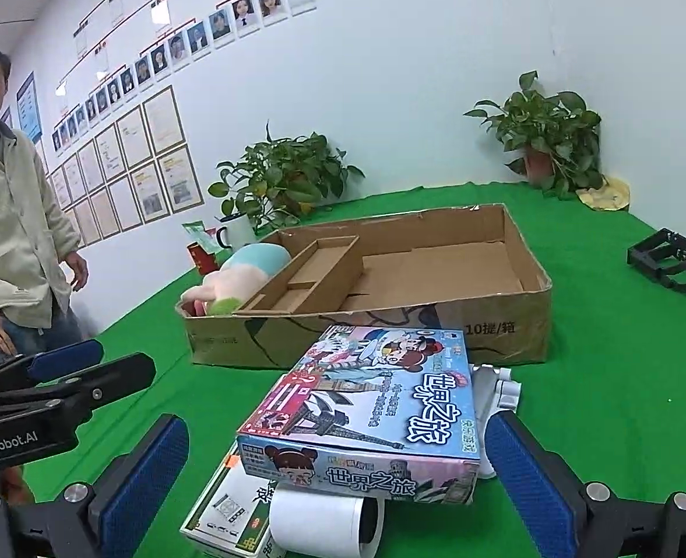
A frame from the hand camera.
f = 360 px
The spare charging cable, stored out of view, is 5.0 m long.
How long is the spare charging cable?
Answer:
5.0 m
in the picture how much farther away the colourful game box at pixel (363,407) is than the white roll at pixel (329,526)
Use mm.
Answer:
around 40 millimeters
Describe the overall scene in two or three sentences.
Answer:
A table covered in green cloth holds an open cardboard carton, with a colourful box, a white roll and other items in front of it. Two leafy potted plants stand near the white wall, which has framed certificates and rows of portrait photos. Dark gripper parts with blue pads reach in from the edges, and a person stands at the left.
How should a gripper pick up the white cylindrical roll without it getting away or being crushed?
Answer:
Gently, gripping across its sides so it can't roll
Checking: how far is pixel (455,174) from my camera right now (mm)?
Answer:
around 1303 millimeters
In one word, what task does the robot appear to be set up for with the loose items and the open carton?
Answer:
Packing
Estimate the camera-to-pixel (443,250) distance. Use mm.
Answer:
around 618 millimeters
